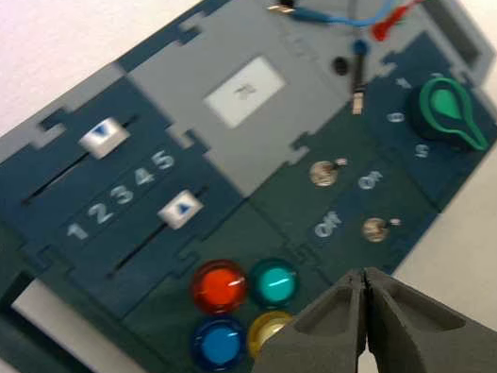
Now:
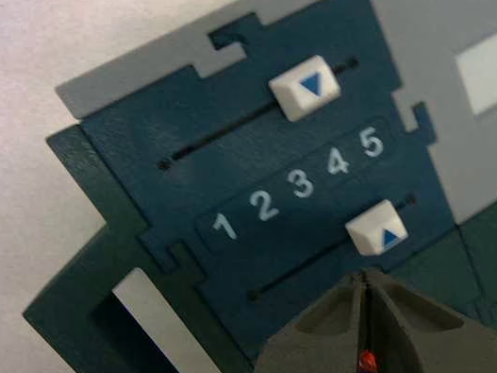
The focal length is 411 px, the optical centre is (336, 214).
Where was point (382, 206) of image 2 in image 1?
[183, 195]
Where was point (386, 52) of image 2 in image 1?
[155, 107]
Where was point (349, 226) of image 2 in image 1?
[160, 212]
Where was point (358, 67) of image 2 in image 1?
[139, 119]
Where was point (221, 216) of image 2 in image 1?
[72, 226]
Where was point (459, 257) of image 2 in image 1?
[258, 218]
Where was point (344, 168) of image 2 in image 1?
[150, 178]
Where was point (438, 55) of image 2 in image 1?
[191, 100]
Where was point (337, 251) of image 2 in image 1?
[163, 232]
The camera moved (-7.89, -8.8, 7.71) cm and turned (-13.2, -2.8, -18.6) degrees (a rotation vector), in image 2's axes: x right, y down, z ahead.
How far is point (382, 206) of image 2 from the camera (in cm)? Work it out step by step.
Same point in image 1: (183, 195)
Lens distortion: small
Corrected for the turn = (183, 195) rotated by (13.2, 2.8, 18.6) degrees = (228, 53)
Parallax in x = 228 - 382 = -154 px
Pixels from centre = 228 - 336 = -108 px
Depth = (focal length * move right - pixels from centre * move ahead) / parallax = (411 * (-7.89) - (-108) * 7.71) / (-154) = (-3242.79 - (-832.68)) / (-154) = -2410.11 / (-154) = 15.7 cm
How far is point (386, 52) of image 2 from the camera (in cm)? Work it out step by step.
Same point in image 1: (155, 107)
Lens distortion: small
Corrected for the turn = (155, 107) rotated by (13.2, 2.8, 18.6) degrees = (223, -54)
Parallax in x = 223 - 386 = -163 px
Pixels from centre = 223 - 336 = -113 px
Depth = (focal length * move right - pixels from centre * move ahead) / parallax = (411 * (-7.89) - (-113) * 7.71) / (-163) = (-3242.79 - (-871.23)) / (-163) = -2371.56 / (-163) = 14.5 cm
